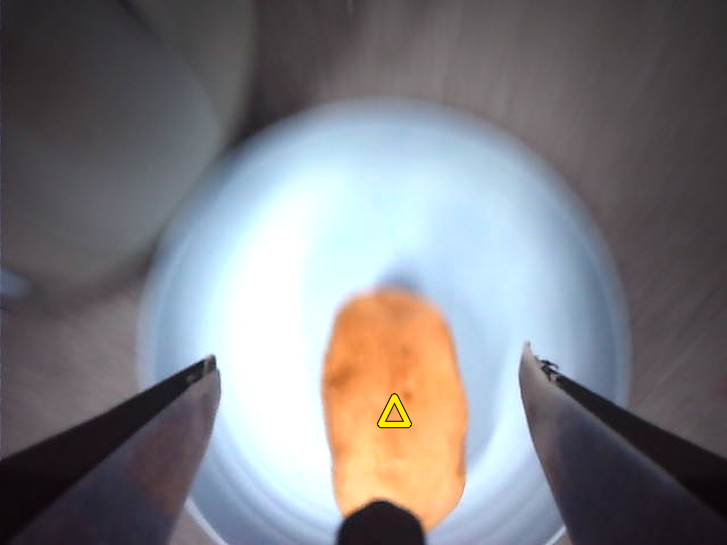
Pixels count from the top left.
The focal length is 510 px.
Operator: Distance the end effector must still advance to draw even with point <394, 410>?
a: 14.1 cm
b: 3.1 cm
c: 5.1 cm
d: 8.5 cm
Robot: b: 3.1 cm
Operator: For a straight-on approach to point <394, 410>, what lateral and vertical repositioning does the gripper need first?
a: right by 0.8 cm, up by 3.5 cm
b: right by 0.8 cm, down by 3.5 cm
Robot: b: right by 0.8 cm, down by 3.5 cm
